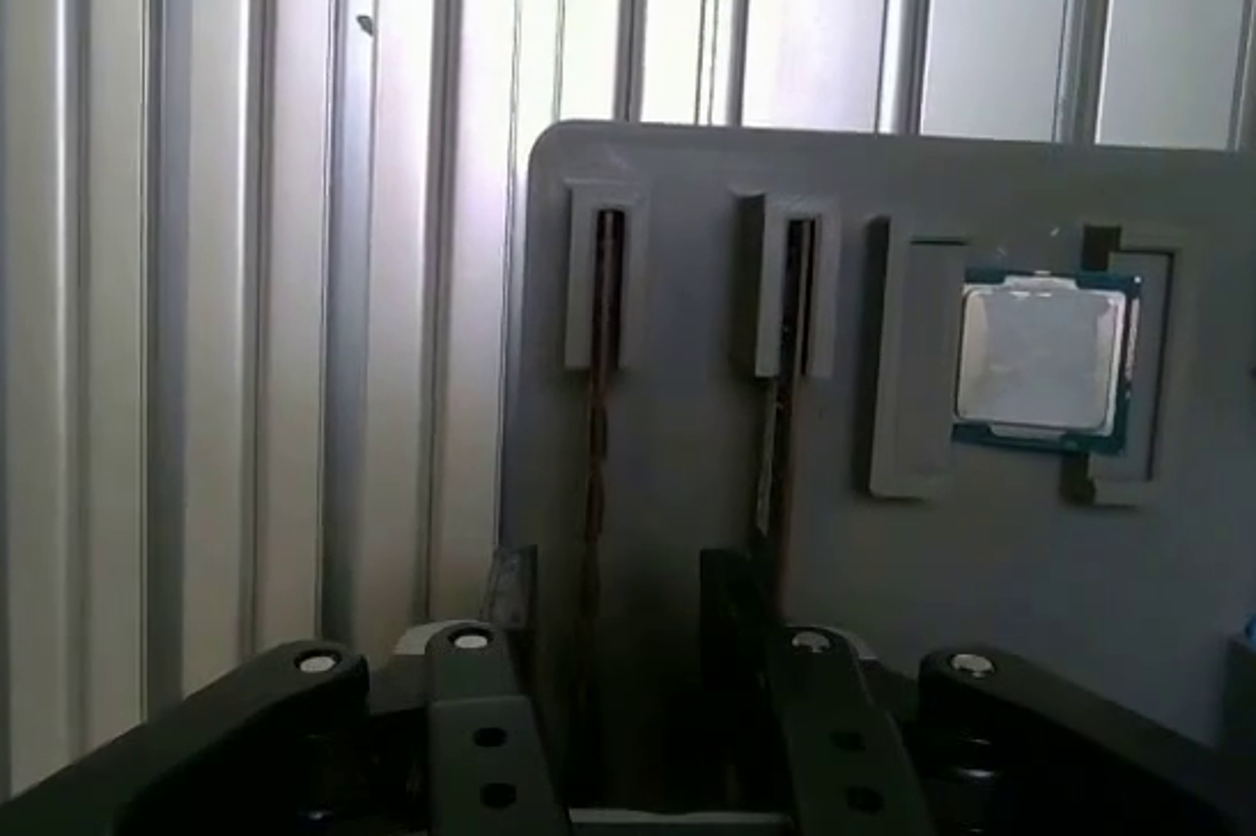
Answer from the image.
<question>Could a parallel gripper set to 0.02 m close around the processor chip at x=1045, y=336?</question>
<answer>no</answer>
